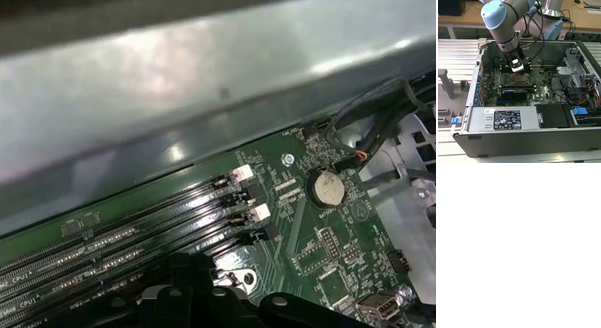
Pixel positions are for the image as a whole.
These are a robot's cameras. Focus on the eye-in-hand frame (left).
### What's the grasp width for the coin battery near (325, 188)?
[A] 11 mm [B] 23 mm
[B] 23 mm

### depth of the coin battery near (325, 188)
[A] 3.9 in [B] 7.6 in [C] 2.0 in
[B] 7.6 in

